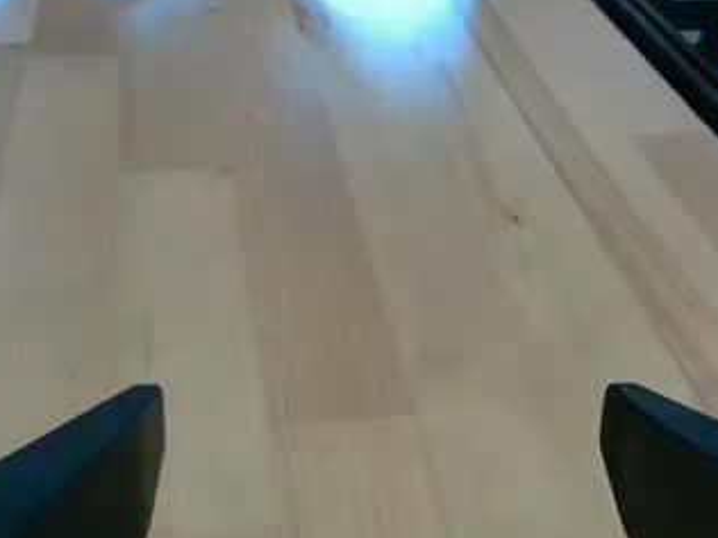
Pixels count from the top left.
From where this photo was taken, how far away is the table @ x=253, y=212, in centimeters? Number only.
29.0
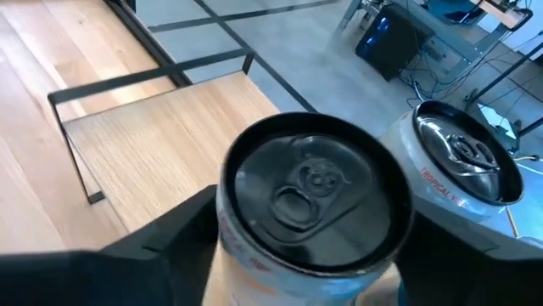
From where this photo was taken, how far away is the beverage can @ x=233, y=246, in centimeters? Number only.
7.6
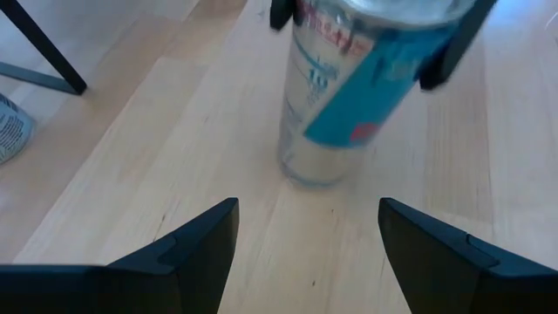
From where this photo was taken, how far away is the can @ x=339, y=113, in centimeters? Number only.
11.8
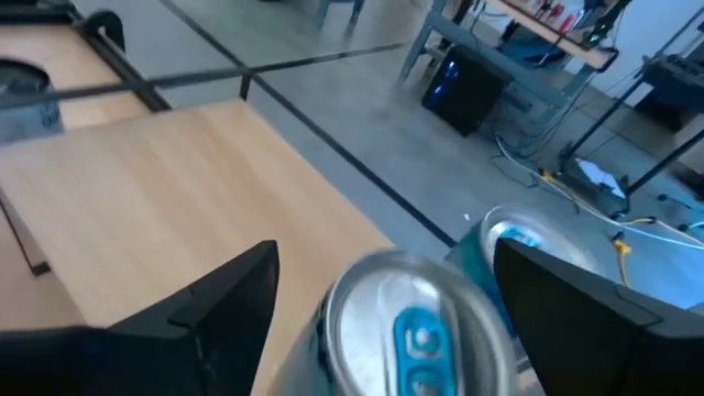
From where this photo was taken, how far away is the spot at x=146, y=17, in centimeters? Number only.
235.5
